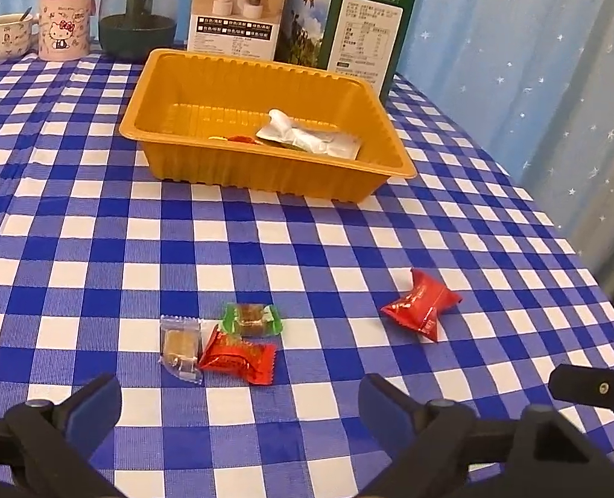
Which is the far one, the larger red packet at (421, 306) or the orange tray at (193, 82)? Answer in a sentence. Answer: When the larger red packet at (421, 306) and the orange tray at (193, 82) are compared by camera distance, the farther is the orange tray.
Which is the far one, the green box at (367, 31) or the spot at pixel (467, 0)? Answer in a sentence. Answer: When the green box at (367, 31) and the spot at pixel (467, 0) are compared by camera distance, the farther is the spot at pixel (467, 0).
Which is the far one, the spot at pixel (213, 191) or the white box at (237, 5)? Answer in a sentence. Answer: When the spot at pixel (213, 191) and the white box at (237, 5) are compared by camera distance, the farther is the white box at (237, 5).
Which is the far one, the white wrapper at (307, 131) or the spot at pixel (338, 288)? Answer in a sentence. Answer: When the white wrapper at (307, 131) and the spot at pixel (338, 288) are compared by camera distance, the farther is the white wrapper at (307, 131).
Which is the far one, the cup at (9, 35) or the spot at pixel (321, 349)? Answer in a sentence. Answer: When the cup at (9, 35) and the spot at pixel (321, 349) are compared by camera distance, the farther is the cup at (9, 35).
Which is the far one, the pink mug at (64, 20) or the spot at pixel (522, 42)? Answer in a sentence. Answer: When the pink mug at (64, 20) and the spot at pixel (522, 42) are compared by camera distance, the farther is the spot at pixel (522, 42).
